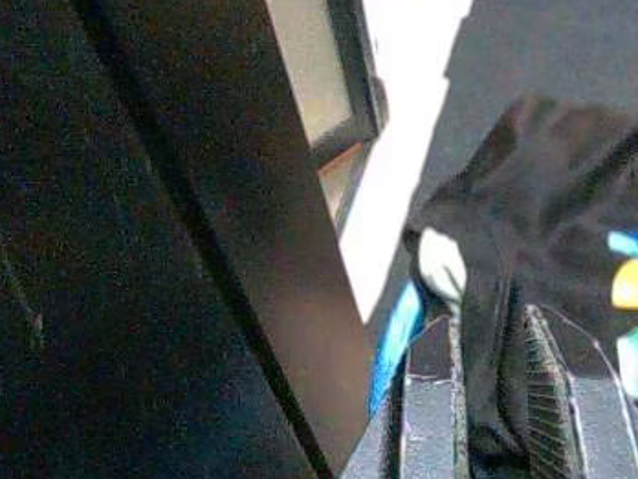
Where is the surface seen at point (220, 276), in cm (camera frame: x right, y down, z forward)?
(-3.7, 1.5, 29.4)

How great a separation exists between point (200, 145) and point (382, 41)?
0.977 m

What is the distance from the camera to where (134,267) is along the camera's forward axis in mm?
224

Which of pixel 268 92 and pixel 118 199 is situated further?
pixel 268 92

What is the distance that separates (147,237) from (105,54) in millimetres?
54

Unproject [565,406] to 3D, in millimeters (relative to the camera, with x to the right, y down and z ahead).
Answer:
(28, 19, 82)

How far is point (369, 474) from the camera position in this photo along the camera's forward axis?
0.258 feet

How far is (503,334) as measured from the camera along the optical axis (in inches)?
11.38

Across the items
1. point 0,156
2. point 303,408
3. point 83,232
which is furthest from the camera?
point 303,408

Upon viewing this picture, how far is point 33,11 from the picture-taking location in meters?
0.179

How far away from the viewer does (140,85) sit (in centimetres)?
23.6

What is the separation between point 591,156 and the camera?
14.14 inches

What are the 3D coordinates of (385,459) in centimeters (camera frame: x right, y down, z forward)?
(0.7, 2.4, 8.0)

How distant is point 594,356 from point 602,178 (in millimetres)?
287

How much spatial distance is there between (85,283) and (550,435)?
14.9cm

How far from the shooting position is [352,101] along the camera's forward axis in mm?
1186

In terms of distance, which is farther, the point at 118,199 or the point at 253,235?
the point at 253,235

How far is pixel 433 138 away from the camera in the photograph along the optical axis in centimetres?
119.9

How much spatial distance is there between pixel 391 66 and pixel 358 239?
1.111 ft

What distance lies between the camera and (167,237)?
23.9 cm

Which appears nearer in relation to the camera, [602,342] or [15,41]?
[15,41]

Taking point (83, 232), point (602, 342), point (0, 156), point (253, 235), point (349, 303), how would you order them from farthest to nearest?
point (349, 303) → point (253, 235) → point (602, 342) → point (83, 232) → point (0, 156)

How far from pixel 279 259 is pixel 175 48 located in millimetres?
124
